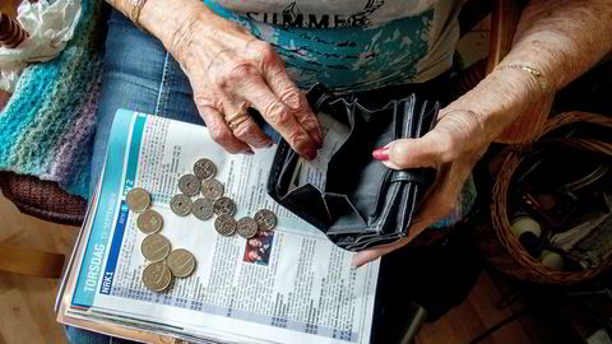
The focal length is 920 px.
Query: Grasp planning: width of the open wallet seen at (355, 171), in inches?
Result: about 4.7 inches
